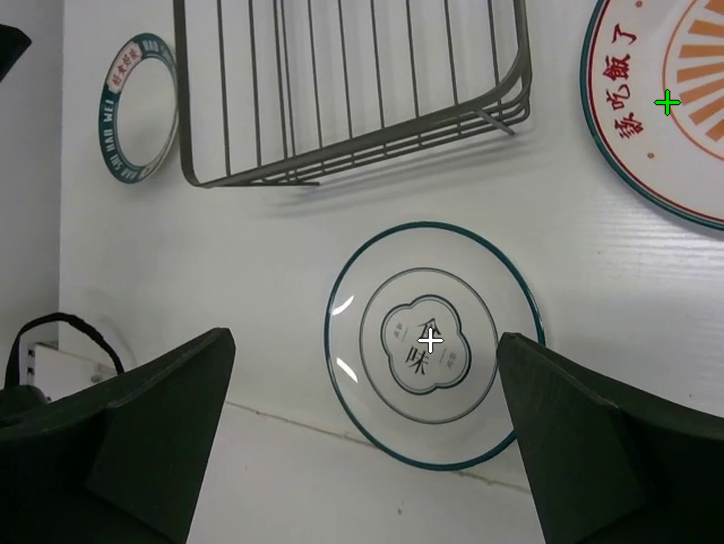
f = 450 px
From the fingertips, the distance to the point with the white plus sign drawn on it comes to twenty centimetres.
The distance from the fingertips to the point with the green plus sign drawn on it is twenty-four centimetres.
